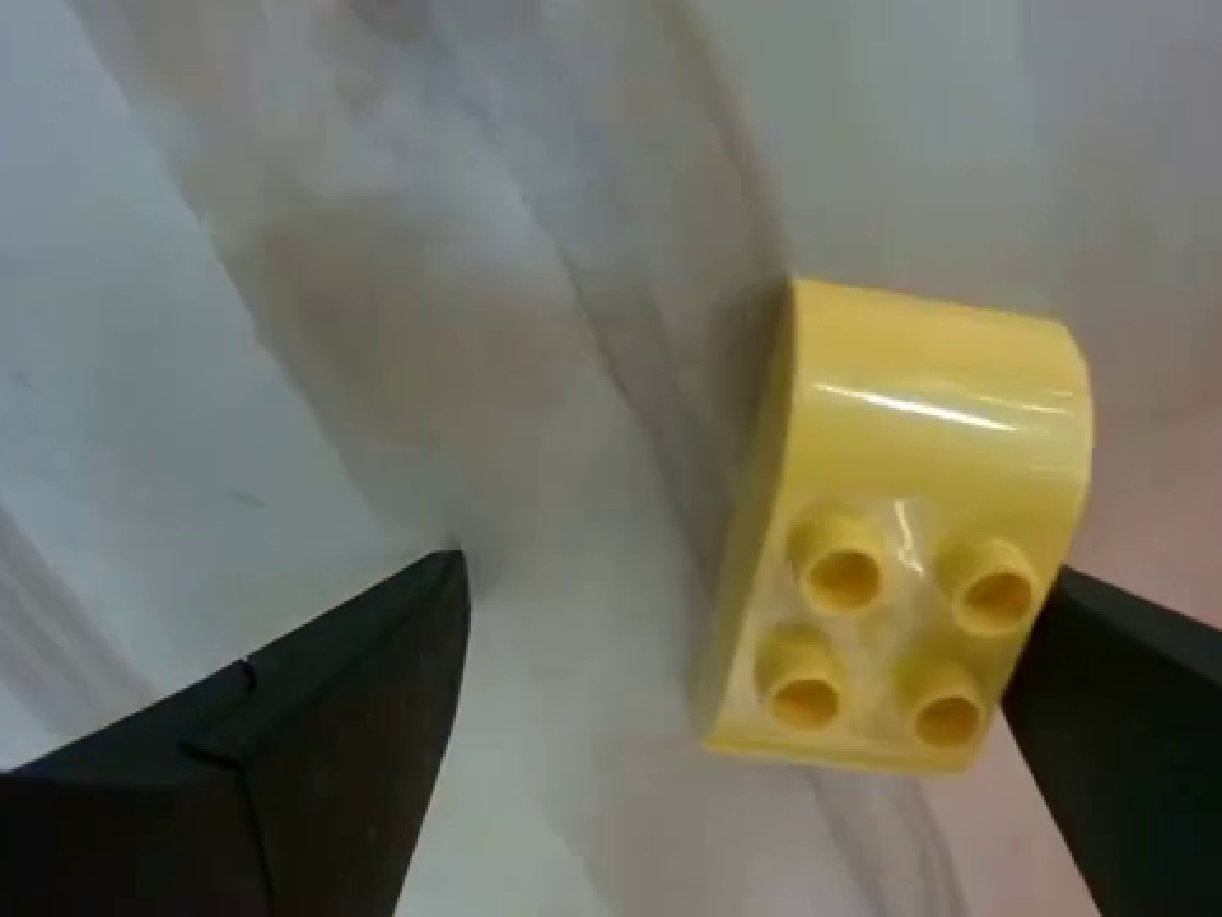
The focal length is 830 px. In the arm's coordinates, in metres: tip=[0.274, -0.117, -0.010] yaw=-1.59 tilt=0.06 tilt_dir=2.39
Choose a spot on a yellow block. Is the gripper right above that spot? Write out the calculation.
Yellow block: at (905, 520)
Spot straight below the gripper: (740, 592)
Offset right in the picture ≈ 0.014 m
Offset up in the picture ≈ 0.021 m
Picture right, in the arm's axes = (cos(yaw), sin(yaw)) = (cos(-1.59), sin(-1.59)) = (-0.019, -1.000)
Picture up, in the arm's axes = (-sin(yaw), cos(yaw)) = (1.000, -0.019)
Move = offset right × picture right + offset up × picture up = 0.014 × (-0.019, -1.000) + 0.021 × (1.000, -0.019) = (0.021, -0.014) m
Goal = tip + move = (0.274, -0.117) + (0.021, -0.014) = (0.295, -0.131) m
Distance to move = √(0.021² + (-0.014)²) = 0.025 m
Lined up (within 0.02 m)? 0.025 ≥ 0.02, so no
